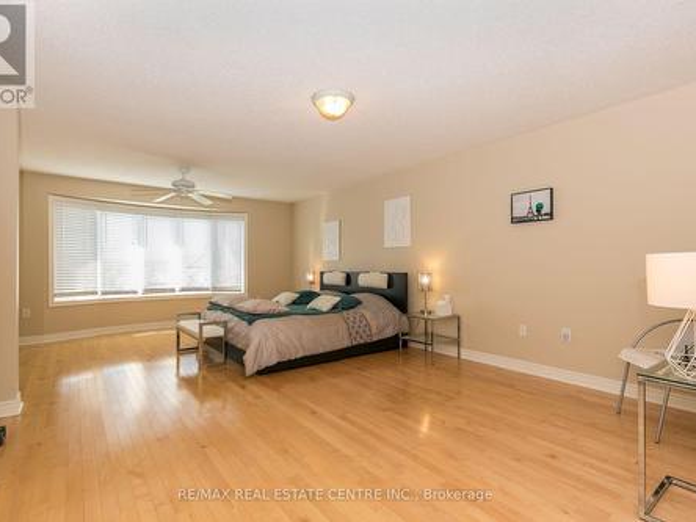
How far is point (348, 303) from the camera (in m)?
4.875
